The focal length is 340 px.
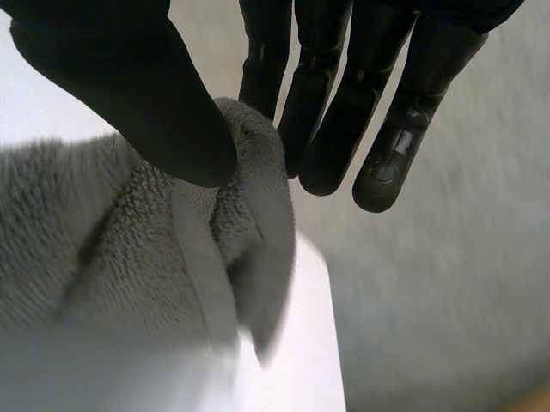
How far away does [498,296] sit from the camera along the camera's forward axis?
683 millimetres

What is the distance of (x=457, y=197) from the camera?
61.9cm

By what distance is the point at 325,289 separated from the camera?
53.8 cm

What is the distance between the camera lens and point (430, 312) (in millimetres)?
710

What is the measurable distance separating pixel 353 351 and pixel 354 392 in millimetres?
130

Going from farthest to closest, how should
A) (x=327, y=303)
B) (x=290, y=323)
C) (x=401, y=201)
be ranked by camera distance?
(x=401, y=201)
(x=327, y=303)
(x=290, y=323)

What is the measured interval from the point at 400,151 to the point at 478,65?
0.551m

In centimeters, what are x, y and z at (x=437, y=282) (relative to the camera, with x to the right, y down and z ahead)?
(33.7, 16.2, 68.4)

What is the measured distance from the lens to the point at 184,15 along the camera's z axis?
55.2 centimetres

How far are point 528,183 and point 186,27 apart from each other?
65.5 centimetres

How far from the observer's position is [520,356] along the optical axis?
730 mm

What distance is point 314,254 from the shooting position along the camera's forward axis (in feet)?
2.021

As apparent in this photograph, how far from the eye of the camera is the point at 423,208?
631mm

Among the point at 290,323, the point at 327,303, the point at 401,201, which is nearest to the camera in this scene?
the point at 290,323

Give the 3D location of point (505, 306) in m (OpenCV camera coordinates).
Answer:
(0.481, 0.214, 0.690)

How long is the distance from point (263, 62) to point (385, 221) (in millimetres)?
555

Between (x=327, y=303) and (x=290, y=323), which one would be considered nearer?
(x=290, y=323)

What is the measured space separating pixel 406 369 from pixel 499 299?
25.5cm

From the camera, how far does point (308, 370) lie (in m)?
0.349

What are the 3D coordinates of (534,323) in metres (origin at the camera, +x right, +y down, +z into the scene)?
(0.546, 0.250, 0.698)

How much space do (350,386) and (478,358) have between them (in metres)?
0.292

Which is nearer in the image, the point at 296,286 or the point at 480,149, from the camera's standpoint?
the point at 296,286
